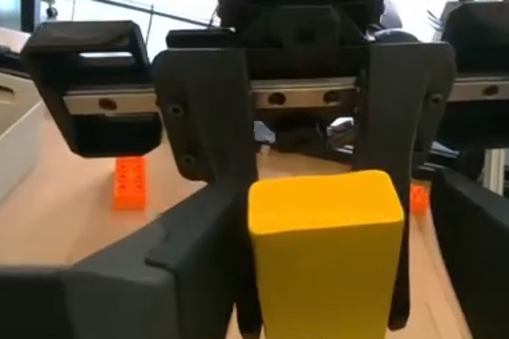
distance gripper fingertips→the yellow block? About 30 mm
